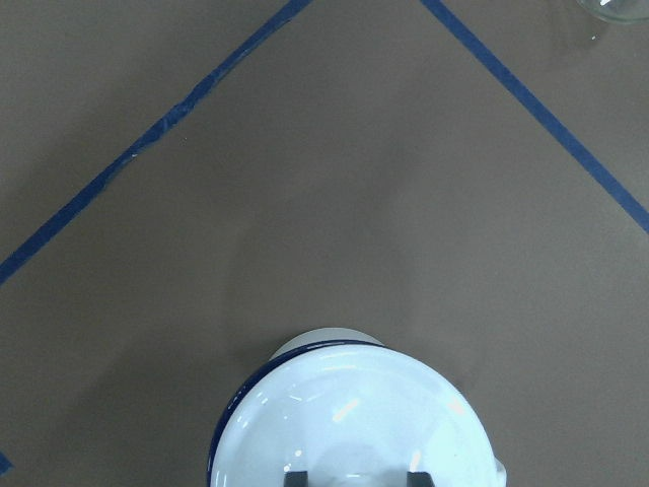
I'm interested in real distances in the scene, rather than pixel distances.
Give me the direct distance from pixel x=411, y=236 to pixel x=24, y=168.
Around 9.6 inches.
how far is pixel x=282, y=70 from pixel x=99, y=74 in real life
Around 4.5 inches.
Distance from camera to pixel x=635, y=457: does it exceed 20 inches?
No.
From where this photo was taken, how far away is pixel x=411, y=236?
Around 11.6 inches.
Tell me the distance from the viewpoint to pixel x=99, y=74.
Around 11.6 inches.
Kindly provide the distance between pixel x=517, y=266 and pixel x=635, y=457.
Around 5.5 inches.
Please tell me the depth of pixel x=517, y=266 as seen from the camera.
Around 11.6 inches.
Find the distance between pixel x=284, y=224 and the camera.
Around 11.5 inches.
